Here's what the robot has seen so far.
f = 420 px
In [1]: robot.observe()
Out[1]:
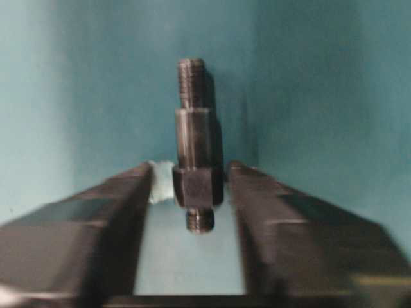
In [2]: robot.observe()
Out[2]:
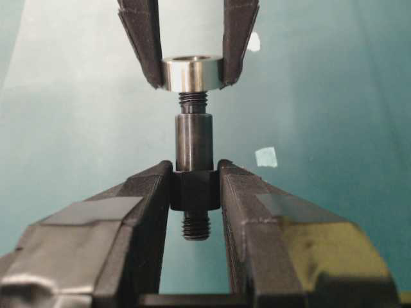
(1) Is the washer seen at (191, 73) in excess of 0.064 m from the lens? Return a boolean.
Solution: true
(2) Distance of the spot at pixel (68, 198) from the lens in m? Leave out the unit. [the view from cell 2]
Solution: 0.252
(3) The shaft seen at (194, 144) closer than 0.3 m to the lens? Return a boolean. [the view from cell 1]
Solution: true
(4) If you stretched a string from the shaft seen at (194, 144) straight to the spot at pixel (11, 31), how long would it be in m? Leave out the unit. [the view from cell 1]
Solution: 0.080
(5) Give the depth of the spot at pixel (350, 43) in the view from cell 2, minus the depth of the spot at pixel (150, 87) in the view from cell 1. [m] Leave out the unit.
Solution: 0.119
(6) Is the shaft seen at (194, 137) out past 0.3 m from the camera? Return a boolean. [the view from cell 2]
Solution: false
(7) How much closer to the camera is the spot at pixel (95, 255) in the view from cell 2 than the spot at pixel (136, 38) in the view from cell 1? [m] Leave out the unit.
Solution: 0.087
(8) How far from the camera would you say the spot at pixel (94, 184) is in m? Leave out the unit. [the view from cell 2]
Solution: 0.255
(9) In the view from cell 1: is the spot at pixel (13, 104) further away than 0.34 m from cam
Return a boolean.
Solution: false
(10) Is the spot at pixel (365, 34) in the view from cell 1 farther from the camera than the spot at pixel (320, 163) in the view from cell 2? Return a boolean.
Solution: false
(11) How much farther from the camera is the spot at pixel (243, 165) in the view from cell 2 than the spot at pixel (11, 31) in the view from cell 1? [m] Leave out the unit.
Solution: 0.095
